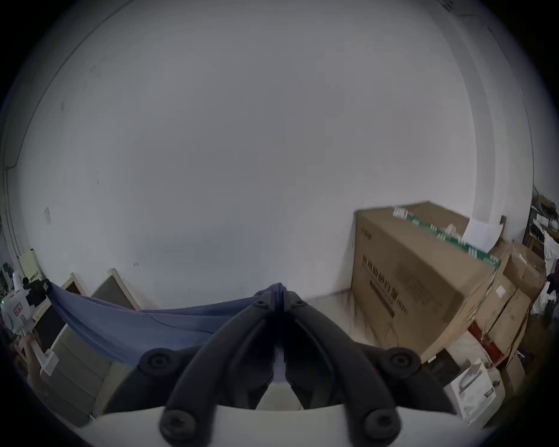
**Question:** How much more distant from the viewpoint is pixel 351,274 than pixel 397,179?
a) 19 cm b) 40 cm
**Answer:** a

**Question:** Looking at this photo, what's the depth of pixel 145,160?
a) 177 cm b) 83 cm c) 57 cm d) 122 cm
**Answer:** c

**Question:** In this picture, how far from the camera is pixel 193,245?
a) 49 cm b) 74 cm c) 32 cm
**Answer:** b

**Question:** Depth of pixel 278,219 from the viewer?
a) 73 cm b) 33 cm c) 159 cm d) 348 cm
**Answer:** a

